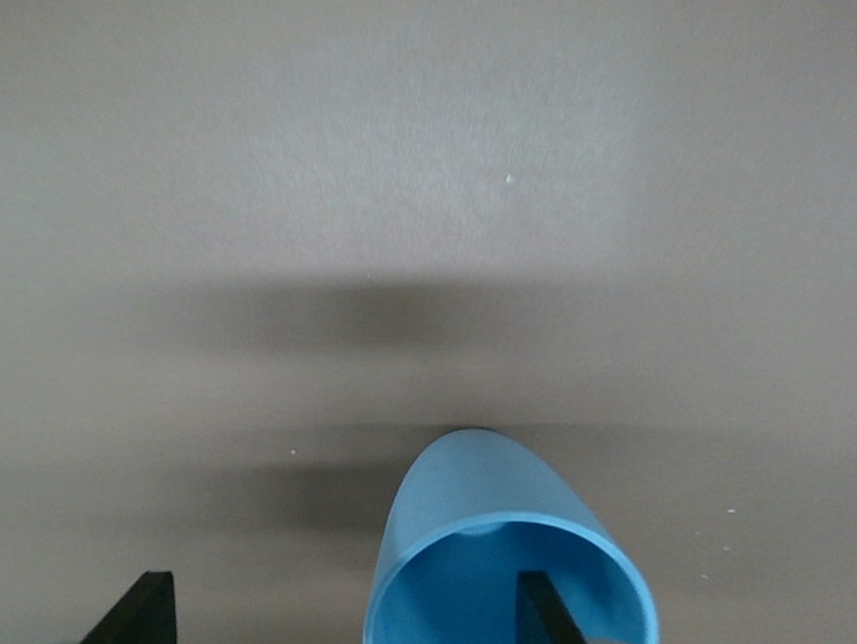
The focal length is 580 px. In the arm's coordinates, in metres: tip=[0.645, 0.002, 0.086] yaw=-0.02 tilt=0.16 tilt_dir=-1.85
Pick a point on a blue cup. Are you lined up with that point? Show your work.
Blue cup: at (480, 514)
Going straight down, the gripper lands at: (370, 449)
Gap right in the image ≈ 0.037 m
Gap up in the image ≈ 0.021 m, ignoring height (the point only appears below the landing spot because of the viewpoint)
Image right, in the arm's axes = (cos(yaw), sin(yaw)) = (cos(-0.02), sin(-0.02)) = (1.000, -0.020)
Image up, in the arm's axes = (-sin(yaw), cos(yaw)) = (0.020, 1.000)
Move = gap right × image right + gap up × image up = 0.037 × (1.000, -0.020) + 0.021 × (0.020, 1.000) = (0.037, 0.020) m
Goal = tip + move = (0.645, 0.002) + (0.037, 0.020) = (0.682, 0.022) m
Length of the move = √(0.037² + 0.020²) = 0.042 m
Lined up (within 0.02 m)? 0.042 ≥ 0.02, so no
